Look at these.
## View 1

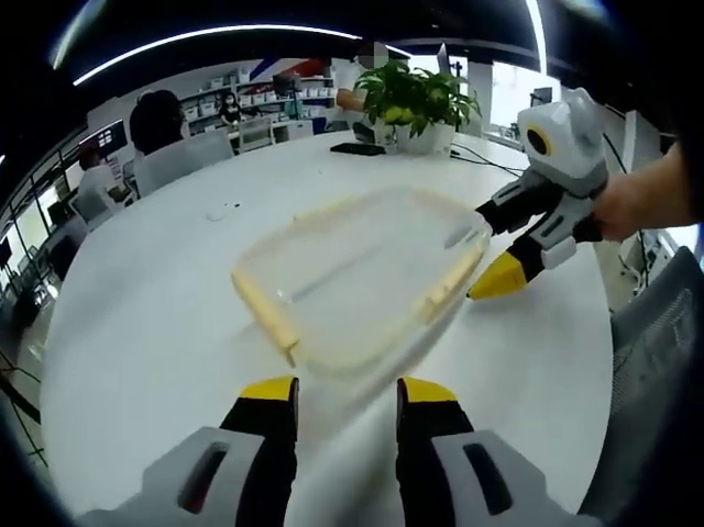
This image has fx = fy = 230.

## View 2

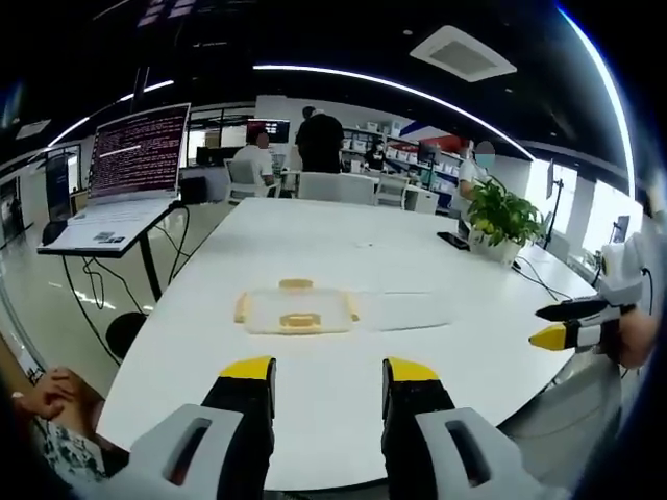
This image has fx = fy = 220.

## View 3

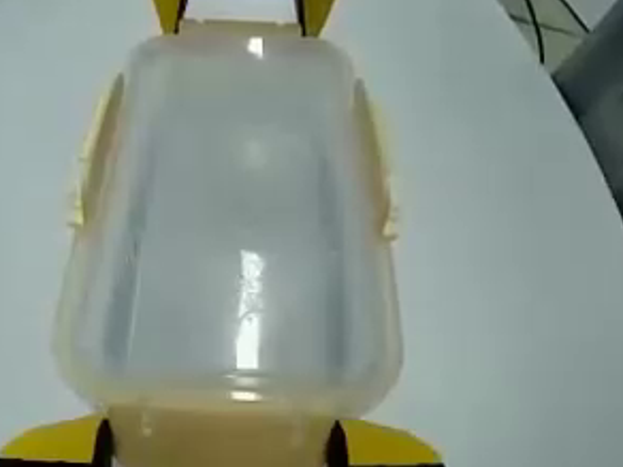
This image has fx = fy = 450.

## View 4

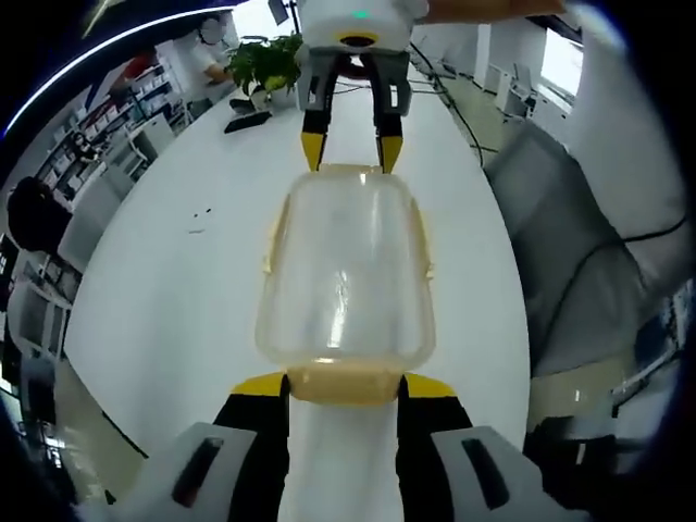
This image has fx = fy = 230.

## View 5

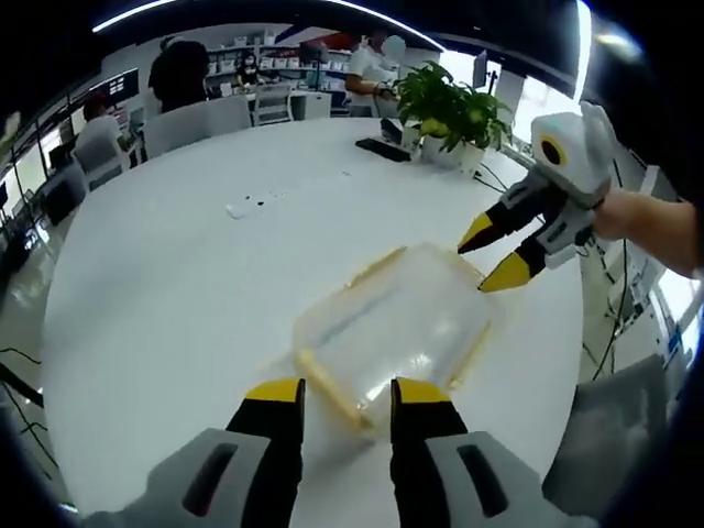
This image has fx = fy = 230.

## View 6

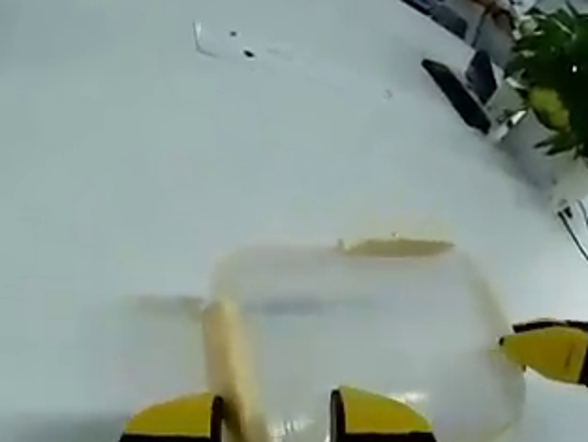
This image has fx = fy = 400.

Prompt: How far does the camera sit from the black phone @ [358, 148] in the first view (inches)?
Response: ~25.3 inches.

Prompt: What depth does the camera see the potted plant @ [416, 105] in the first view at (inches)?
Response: ~20.0 inches.

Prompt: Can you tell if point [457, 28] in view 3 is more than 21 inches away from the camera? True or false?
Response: False.

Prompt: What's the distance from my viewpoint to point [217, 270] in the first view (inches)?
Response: ~9.1 inches.

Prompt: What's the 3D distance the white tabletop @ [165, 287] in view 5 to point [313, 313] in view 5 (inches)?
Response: ~7.6 inches.

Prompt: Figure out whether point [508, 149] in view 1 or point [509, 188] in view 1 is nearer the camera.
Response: Point [509, 188] in view 1.

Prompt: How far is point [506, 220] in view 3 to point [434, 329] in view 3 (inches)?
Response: ~3.5 inches.

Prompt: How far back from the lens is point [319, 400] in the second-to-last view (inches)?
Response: ~6.9 inches.

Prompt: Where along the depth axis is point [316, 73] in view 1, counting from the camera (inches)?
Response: ~159.7 inches.

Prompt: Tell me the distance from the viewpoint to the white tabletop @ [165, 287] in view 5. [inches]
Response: ~8.7 inches.

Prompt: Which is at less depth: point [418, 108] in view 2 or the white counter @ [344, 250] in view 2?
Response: The white counter @ [344, 250] in view 2.

